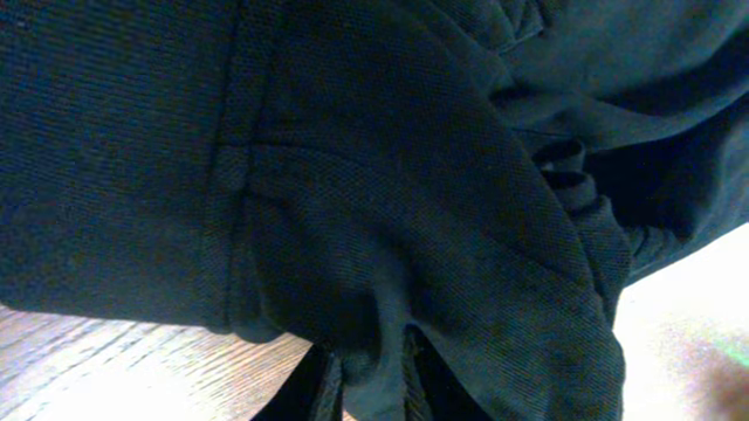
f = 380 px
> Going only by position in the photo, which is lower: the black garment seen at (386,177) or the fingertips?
the fingertips
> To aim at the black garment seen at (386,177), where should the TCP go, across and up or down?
right: 0.4 cm; up: 3.6 cm
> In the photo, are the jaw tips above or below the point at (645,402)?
above
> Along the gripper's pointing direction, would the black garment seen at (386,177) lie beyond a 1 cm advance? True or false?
true
